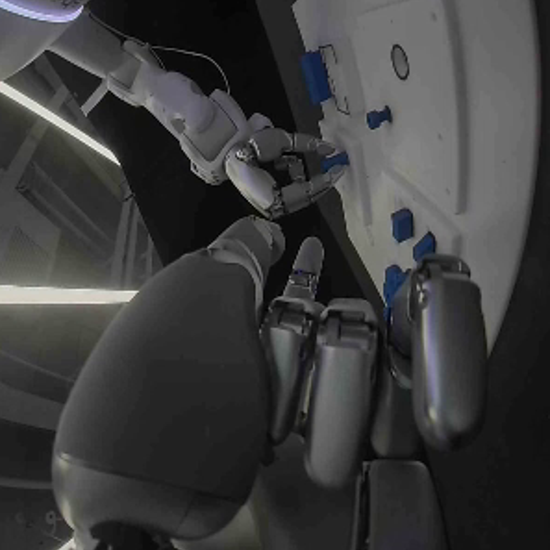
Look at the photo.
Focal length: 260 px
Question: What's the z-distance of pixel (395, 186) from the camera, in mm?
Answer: ~217 millimetres

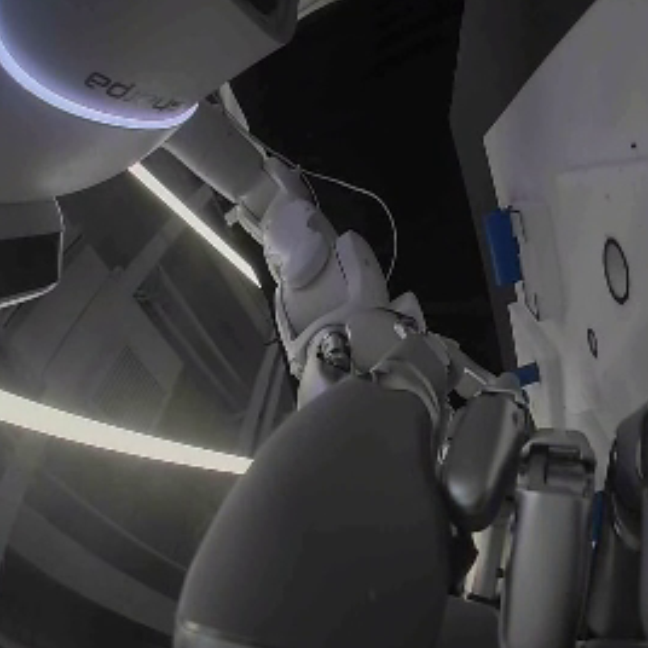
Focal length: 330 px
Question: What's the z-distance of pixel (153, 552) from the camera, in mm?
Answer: ~2451 millimetres

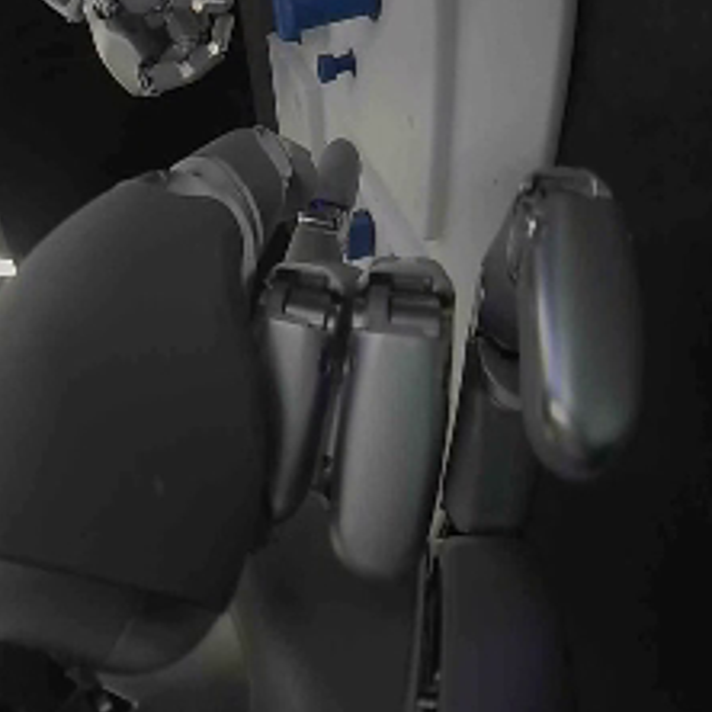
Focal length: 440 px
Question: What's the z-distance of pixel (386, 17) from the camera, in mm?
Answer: ~156 millimetres

